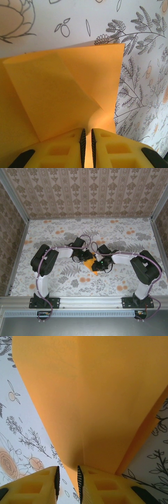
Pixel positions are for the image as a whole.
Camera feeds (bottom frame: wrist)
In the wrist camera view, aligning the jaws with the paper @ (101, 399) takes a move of two centimetres right and five centimetres up.
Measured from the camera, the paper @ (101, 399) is seven centimetres away.
